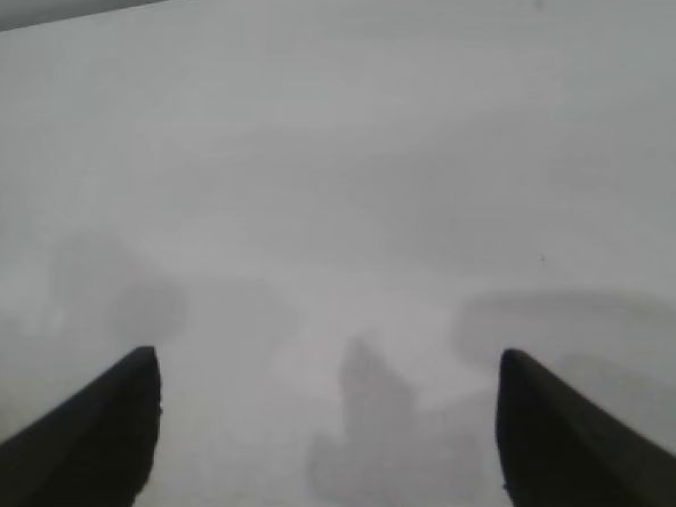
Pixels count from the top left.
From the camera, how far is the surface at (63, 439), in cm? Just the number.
8.5
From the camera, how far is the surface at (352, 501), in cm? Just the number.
23.1
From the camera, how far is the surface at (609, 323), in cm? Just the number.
21.2
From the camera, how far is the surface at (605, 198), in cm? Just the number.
22.2
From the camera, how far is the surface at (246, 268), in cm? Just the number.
27.3
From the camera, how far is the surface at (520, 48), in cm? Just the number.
24.9
